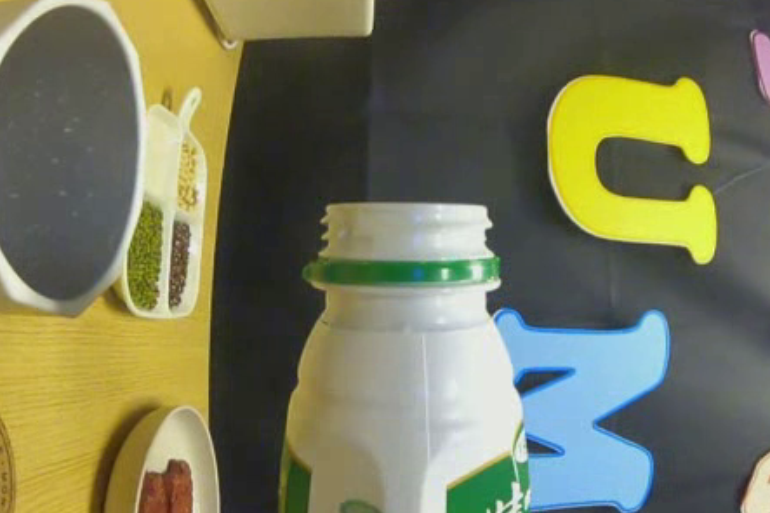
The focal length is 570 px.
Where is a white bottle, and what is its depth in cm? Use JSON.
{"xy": [404, 487], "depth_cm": 9.6}
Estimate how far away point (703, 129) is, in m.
0.794
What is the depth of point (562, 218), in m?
0.753
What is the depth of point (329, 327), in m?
0.106
